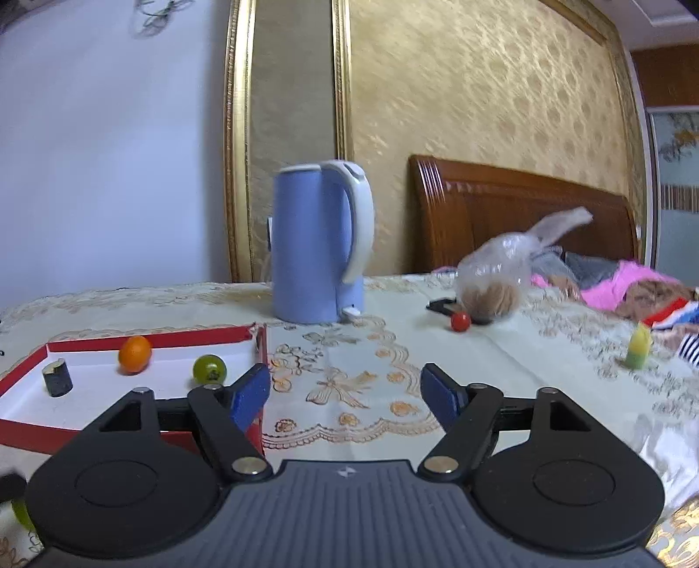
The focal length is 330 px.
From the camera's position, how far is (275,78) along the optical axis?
2.904 feet

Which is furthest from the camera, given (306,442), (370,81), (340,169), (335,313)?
(370,81)

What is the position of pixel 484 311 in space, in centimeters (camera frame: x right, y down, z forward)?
(19.5, 2.8, 43.2)

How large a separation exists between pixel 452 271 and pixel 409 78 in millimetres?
765

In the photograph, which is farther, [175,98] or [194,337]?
[175,98]

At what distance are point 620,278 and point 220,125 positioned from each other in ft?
5.512

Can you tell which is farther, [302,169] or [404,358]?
[302,169]

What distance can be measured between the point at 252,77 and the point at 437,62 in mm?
752

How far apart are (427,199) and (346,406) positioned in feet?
3.073

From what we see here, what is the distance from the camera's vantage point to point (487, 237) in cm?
116.1

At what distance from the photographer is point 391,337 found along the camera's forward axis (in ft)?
1.361

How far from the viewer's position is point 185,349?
354mm

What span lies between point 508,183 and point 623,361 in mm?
1117

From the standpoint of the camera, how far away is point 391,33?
0.985 m

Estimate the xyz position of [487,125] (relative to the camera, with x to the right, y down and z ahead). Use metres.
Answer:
(0.616, -0.724, 1.191)

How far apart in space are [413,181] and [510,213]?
44.5 centimetres

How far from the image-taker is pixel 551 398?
0.251ft

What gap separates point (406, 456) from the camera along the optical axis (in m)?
0.208

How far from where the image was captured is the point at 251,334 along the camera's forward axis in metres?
0.373

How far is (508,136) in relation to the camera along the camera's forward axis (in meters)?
1.232

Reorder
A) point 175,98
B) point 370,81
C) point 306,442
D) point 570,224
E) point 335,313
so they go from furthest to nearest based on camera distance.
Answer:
point 370,81
point 175,98
point 335,313
point 570,224
point 306,442

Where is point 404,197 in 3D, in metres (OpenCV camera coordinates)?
(0.214, -0.345, 1.146)
